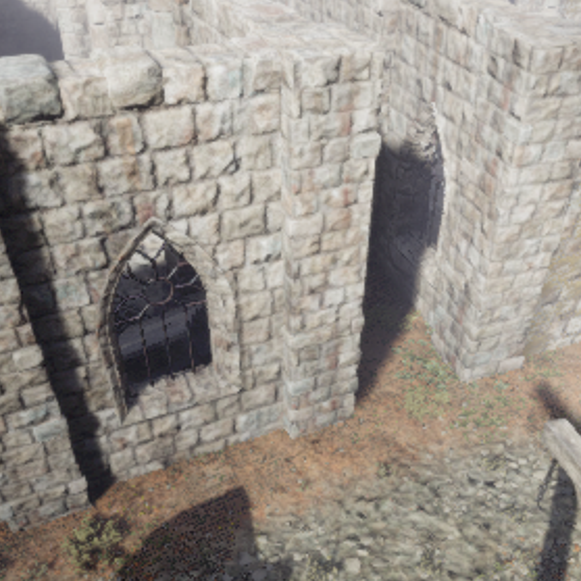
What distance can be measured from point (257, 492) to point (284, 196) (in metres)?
4.82

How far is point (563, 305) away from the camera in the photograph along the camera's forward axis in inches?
527

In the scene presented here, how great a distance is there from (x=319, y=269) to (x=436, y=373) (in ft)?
14.7

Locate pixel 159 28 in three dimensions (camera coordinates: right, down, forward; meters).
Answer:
(-2.28, -4.40, 12.93)

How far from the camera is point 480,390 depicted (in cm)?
1300

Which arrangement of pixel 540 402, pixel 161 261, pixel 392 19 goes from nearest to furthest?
1. pixel 540 402
2. pixel 392 19
3. pixel 161 261

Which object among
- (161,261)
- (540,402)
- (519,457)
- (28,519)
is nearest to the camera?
(28,519)

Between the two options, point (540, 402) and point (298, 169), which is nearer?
point (298, 169)

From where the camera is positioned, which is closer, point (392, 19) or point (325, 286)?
point (325, 286)

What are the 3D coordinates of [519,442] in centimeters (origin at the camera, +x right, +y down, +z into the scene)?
(418, 280, 1173)

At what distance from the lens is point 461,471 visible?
36.5 feet

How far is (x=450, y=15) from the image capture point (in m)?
12.6

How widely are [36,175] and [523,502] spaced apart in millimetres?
8627

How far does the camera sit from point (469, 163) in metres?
12.0

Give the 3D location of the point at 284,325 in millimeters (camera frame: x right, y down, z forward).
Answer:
(-89, 657, 10959)

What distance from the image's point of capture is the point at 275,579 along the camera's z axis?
935 centimetres

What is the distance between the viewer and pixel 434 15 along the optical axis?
13.2 meters

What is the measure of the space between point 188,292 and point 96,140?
23.8 feet

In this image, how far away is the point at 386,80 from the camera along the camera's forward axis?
15.1 meters

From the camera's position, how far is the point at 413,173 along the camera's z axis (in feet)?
49.8

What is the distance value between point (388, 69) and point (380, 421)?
737 cm

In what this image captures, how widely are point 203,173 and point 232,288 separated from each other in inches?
72.1
